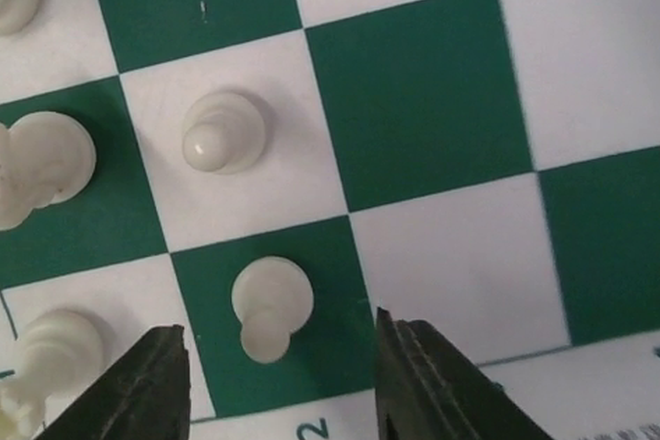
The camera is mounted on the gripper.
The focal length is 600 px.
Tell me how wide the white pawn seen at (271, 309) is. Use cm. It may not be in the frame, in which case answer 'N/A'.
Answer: It measures about 1.5 cm.
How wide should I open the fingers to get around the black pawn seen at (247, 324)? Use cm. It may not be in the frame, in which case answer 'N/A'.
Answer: N/A
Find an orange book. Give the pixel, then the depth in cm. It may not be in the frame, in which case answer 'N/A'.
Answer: N/A
